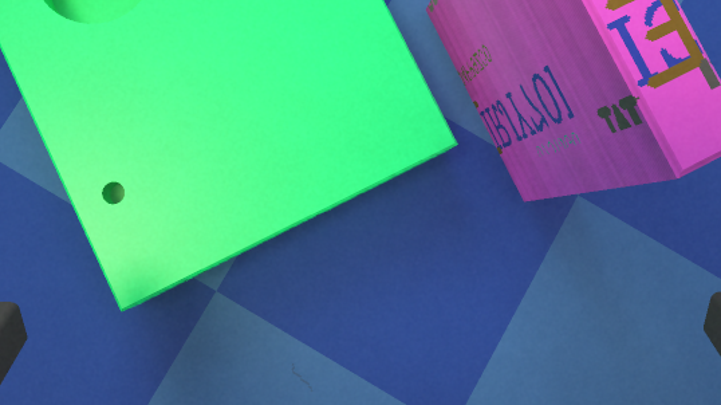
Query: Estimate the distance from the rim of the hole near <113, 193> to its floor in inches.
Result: 0.2in
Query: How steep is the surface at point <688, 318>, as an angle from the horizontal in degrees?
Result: 0°
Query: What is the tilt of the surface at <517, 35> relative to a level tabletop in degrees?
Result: 90°
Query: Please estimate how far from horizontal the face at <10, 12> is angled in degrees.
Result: 0°
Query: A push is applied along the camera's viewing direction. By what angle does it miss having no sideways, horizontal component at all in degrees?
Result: 5°
